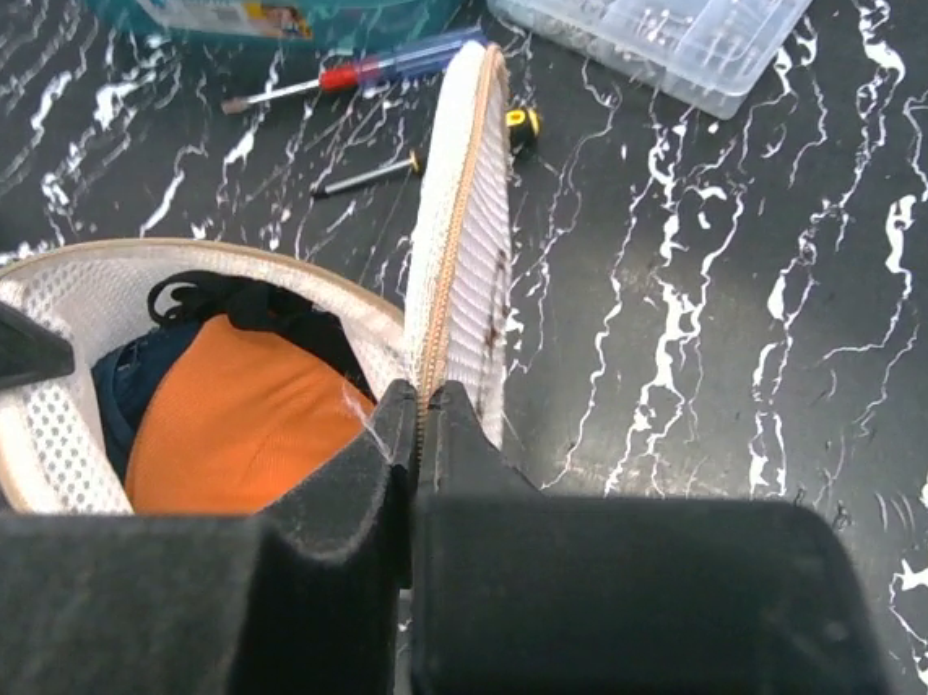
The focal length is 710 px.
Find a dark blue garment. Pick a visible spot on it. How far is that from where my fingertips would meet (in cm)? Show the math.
Where the fingertips would meet: at (425, 396), depth ≈ 14.9 cm
Dark blue garment: at (129, 371), depth ≈ 28.0 cm
Ahead = object depth - fingertip depth = 28.0 - 14.9 = 13.1 cm
Right of the fingertips ≈ -12.5 cm
Down from the fingertips ≈ 0.6 cm
Distance = √(ahead² + right² + down²) = √(13.1² + (-12.5)² + 0.6²) = 18.1 cm
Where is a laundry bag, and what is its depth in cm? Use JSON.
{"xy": [75, 288], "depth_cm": 25.3}
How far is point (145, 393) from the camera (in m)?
0.28
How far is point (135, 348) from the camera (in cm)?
28.3
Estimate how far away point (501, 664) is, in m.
0.03
